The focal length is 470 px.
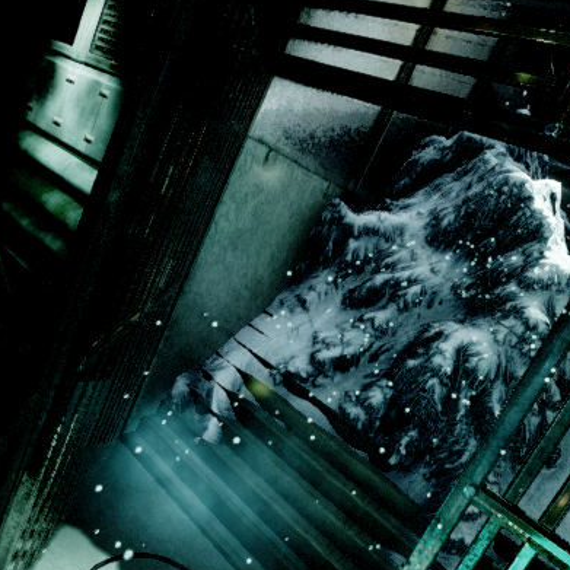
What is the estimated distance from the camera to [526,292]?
3.40 meters

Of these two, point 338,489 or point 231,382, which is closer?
point 338,489

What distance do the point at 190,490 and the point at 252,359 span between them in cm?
120

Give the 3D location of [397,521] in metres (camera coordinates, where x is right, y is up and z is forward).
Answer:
(0.77, -1.64, 3.24)

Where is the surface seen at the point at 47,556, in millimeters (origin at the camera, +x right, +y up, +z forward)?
(-1339, -1526, 2523)

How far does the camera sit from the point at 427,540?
2240 millimetres

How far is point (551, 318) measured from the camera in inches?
131

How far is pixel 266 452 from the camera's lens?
11.8 ft

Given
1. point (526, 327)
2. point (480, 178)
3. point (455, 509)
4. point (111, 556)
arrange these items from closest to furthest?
point (455, 509)
point (111, 556)
point (526, 327)
point (480, 178)

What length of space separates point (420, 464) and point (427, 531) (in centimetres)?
113

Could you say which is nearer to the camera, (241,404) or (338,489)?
(338,489)

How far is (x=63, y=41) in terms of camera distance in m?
4.31

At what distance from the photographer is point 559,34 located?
6.89 ft

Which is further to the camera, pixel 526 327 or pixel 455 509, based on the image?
pixel 526 327

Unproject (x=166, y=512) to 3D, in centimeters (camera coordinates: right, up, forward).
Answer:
(-84, -162, 323)

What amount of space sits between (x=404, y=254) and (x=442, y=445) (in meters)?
1.69

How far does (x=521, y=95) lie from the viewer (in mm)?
7298

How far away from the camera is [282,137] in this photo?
3.59m

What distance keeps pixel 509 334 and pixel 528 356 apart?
18 cm

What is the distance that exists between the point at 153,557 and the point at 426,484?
74.6 inches

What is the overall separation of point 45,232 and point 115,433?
6.71ft

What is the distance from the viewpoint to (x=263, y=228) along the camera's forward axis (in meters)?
3.93

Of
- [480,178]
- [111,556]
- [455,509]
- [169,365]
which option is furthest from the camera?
[480,178]
